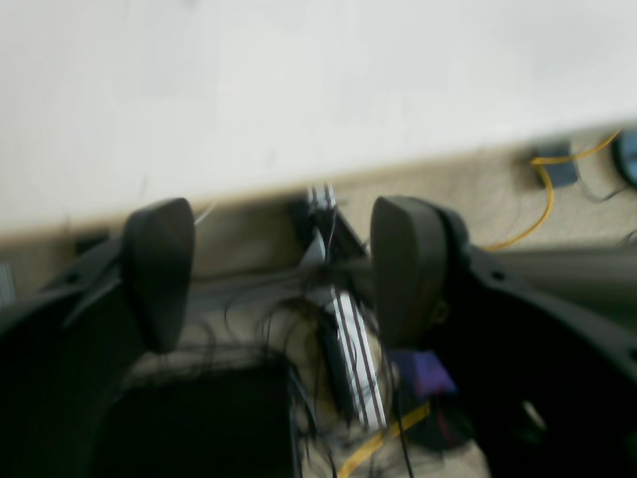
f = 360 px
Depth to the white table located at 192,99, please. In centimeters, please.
Approximately 14.7 centimeters.

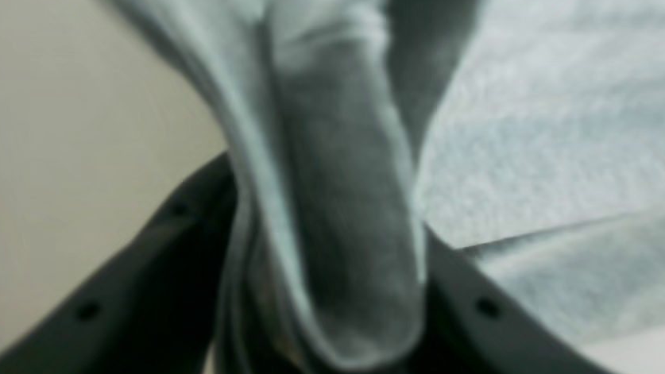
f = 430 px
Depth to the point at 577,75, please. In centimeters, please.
Approximately 15.7 centimeters.

